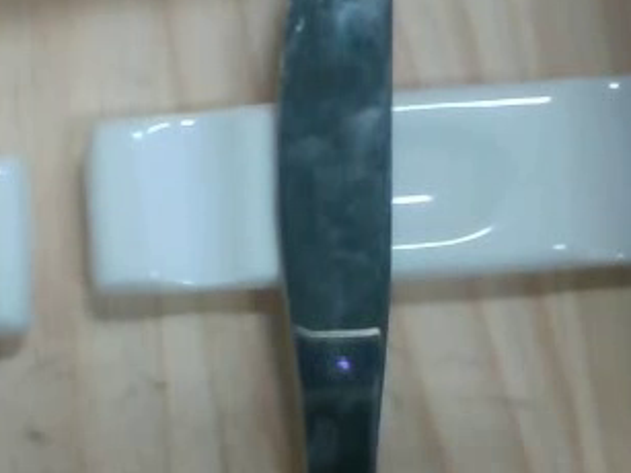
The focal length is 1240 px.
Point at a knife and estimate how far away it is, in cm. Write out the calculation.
Pixel: (338, 163)
Edges: (288, 311), (389, 312)
Span in the image = √((389 − 288)² + (312 − 311)²) = 101 px
Real span ≈ 1.8 cm
Distance = focal length × real span / span in the image = 1240 × 1.8 / 101 = 22.1 cm
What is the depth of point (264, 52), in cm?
23.0
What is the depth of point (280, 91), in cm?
22.3
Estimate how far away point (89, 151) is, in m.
0.227
